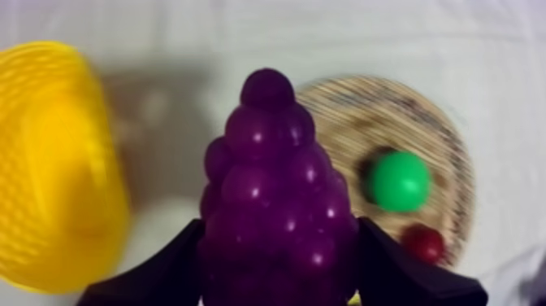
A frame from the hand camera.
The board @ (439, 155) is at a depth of 36.0 cm.
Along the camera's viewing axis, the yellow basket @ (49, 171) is 31.2 cm out.
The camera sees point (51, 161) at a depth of 31.4 cm.
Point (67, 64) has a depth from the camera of 27.6 cm.
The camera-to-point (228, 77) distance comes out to 33.8 cm.
